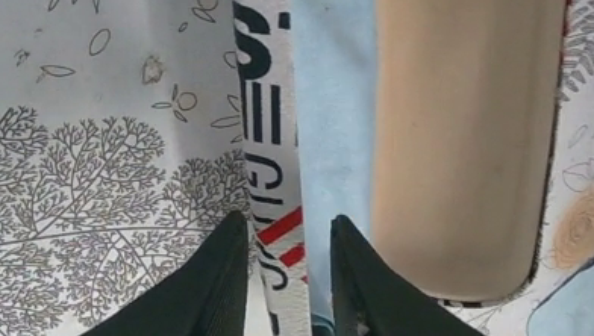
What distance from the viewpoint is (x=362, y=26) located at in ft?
0.548

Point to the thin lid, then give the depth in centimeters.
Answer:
(268, 76), 13.4 centimeters

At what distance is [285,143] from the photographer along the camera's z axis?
13.9 centimetres

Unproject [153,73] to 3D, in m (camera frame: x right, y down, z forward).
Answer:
(-0.038, -0.025, 0.171)

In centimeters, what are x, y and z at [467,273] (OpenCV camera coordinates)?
(5.6, 3.5, 21.6)

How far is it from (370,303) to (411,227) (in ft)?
0.403

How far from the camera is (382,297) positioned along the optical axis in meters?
0.096

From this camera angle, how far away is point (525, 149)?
0.187 meters

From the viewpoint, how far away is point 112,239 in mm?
186

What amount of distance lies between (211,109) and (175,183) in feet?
0.079

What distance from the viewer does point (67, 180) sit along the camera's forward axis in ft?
0.564

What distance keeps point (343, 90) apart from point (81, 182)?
7.4 centimetres

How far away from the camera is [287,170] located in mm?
142

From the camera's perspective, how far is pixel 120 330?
0.274ft

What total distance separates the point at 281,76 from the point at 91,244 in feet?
0.275

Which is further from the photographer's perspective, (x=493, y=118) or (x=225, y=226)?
(x=493, y=118)

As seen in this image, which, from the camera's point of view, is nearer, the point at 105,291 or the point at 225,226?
the point at 225,226

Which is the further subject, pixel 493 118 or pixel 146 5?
pixel 493 118
